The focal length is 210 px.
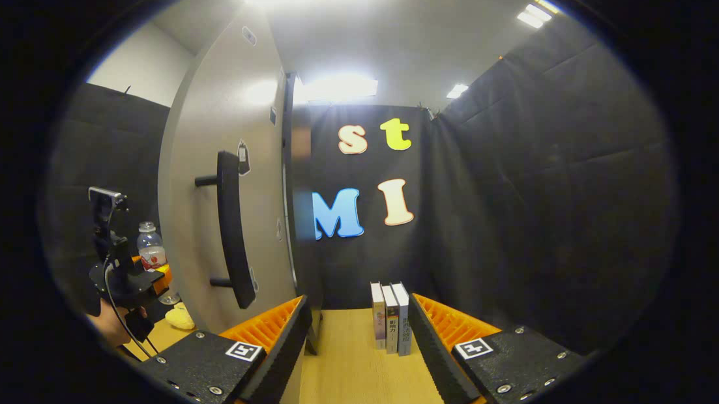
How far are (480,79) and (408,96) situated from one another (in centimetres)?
92.1

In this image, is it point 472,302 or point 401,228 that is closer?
point 472,302

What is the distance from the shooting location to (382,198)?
3.723 ft

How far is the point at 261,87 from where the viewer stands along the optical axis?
0.282m

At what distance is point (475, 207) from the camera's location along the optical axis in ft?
2.912

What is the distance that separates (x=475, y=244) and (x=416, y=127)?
0.980 meters

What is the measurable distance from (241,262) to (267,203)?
20.6cm

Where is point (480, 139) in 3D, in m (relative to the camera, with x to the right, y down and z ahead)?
(0.602, -0.357, 0.864)

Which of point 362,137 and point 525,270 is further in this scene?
point 362,137

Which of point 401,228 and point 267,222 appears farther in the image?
point 401,228

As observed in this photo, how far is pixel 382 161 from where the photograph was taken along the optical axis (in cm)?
122.7

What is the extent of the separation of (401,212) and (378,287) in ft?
2.010

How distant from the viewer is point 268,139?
34.4cm

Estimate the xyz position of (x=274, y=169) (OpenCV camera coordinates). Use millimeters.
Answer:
(-167, -74, 380)

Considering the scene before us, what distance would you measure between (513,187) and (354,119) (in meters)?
1.105

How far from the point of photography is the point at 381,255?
40.42 inches

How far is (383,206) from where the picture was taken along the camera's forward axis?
1.117 meters

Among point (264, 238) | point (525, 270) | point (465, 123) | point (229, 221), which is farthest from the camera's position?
point (465, 123)

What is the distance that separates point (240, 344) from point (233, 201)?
0.401 feet

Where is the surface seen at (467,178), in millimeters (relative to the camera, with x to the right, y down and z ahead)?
(555, -141, 967)

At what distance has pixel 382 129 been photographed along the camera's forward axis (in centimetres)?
133.1

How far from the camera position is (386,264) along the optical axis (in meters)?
1.014

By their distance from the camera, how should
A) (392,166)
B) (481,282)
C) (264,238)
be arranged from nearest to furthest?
1. (264,238)
2. (481,282)
3. (392,166)
